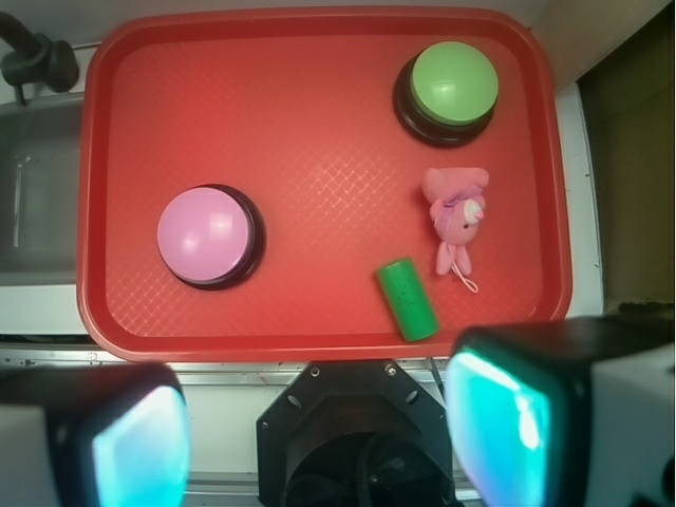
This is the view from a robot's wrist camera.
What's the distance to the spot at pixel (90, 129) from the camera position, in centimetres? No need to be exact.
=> 30 centimetres
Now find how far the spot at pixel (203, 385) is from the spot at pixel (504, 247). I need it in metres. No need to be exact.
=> 0.29 metres
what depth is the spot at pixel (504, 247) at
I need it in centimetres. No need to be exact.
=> 31 centimetres
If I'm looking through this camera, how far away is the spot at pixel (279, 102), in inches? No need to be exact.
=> 12 inches
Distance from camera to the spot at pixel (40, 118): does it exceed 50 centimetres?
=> no
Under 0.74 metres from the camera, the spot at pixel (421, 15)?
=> yes
